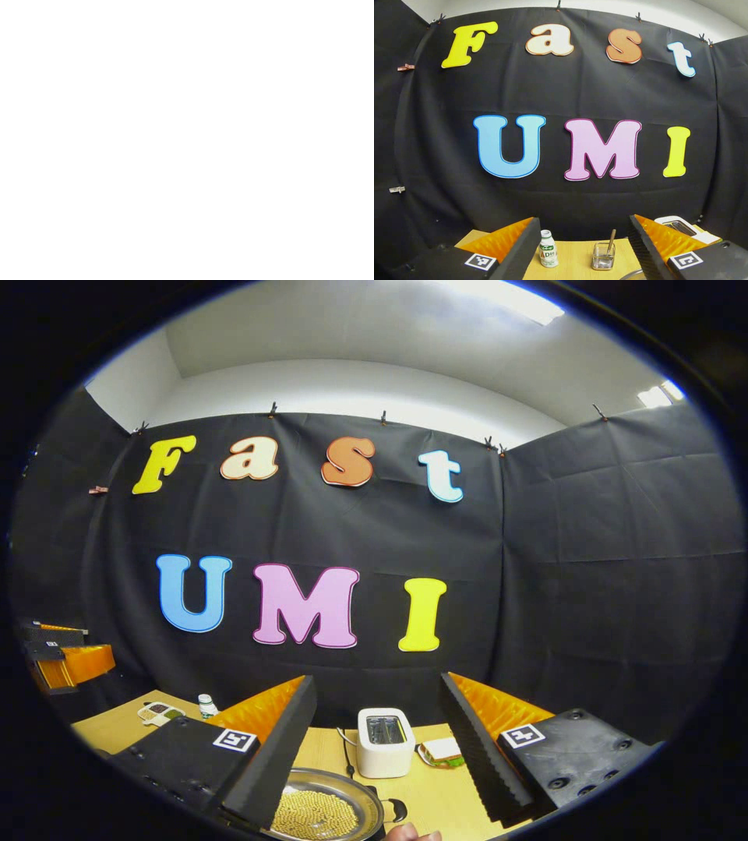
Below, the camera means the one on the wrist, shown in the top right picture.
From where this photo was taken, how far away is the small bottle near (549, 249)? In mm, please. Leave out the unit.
498

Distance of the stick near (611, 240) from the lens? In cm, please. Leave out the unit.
54.7

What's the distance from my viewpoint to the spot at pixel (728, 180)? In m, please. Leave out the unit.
0.659

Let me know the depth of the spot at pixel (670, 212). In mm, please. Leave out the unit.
769

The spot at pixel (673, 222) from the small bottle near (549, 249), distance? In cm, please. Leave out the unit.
48.2

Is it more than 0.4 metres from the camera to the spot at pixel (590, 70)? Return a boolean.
true

